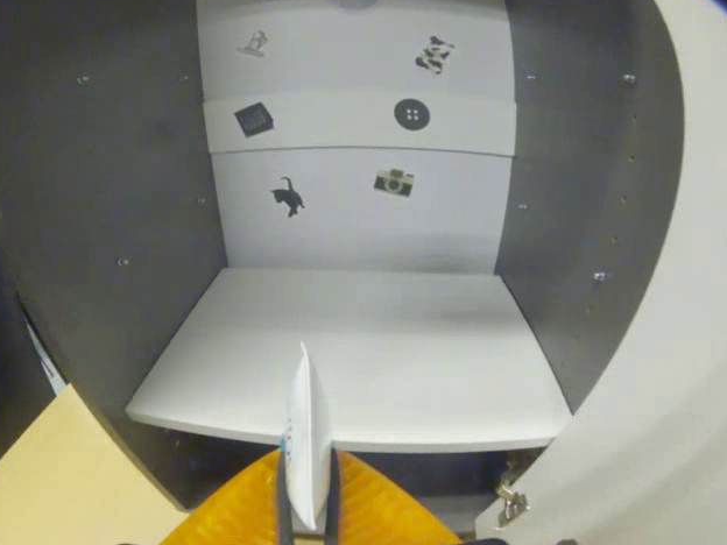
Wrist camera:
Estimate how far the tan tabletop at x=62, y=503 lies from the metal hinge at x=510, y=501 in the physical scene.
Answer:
63 cm.
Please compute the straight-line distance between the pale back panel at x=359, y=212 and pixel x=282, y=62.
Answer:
21 cm.
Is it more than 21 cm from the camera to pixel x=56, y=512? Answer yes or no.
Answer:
Yes.
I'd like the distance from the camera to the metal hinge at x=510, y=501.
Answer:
25 cm.
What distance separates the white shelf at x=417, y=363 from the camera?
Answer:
28 cm.
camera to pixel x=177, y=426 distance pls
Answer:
22 cm.
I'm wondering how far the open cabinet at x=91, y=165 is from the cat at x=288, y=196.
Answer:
24 cm.
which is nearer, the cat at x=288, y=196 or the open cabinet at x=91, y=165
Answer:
The open cabinet.
